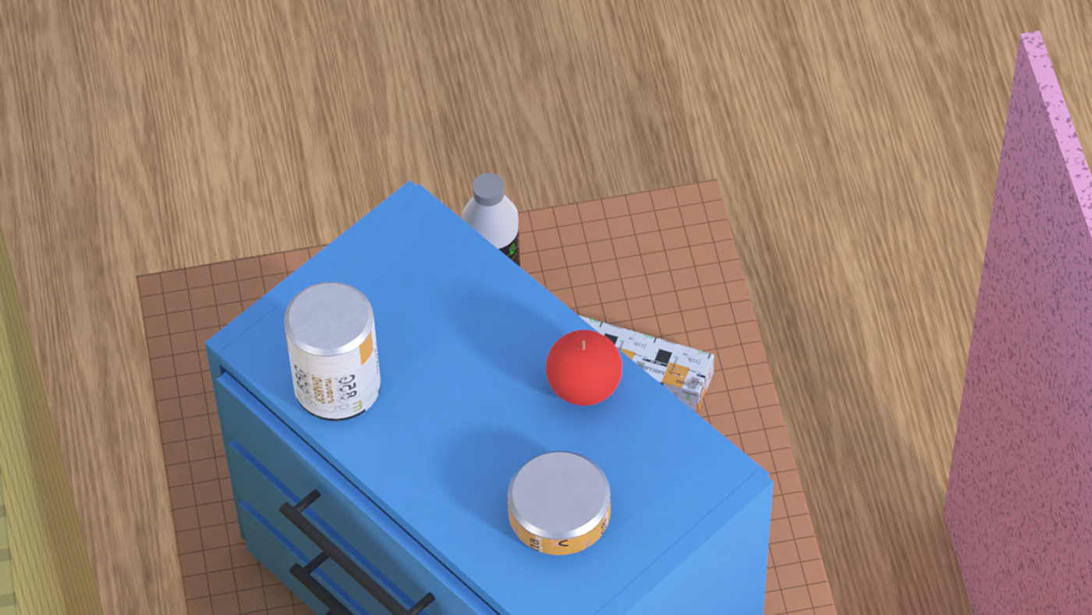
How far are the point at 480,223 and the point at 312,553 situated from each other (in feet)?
1.296

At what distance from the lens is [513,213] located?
10.488 feet

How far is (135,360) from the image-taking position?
4.211m

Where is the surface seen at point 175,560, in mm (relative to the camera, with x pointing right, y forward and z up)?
(-452, 4047, -309)

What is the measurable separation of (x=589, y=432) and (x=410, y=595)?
0.209 meters

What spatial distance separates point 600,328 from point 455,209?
3.701ft

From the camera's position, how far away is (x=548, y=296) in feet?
9.483

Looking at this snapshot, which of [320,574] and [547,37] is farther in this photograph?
[547,37]

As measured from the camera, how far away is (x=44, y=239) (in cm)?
431.9

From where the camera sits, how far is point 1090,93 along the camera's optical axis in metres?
4.423

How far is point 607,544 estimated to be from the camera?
9.024 ft

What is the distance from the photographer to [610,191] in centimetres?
434.6

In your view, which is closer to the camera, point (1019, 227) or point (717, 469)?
point (717, 469)

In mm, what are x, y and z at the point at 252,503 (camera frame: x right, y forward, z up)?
(-267, 3015, -178)

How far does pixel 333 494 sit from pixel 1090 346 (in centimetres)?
82.2

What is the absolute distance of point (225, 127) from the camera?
441.6 cm

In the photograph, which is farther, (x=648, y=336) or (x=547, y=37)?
(x=547, y=37)
